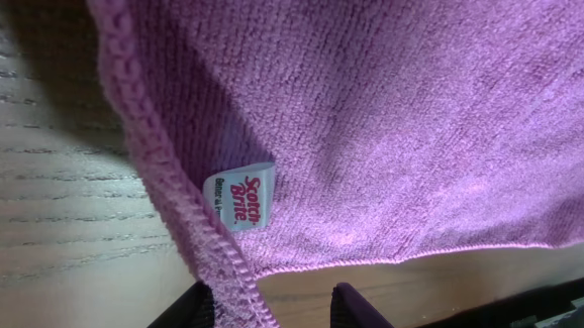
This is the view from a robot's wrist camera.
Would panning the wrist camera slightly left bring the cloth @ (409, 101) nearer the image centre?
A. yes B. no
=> B.
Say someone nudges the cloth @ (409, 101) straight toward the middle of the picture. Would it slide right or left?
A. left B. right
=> A.
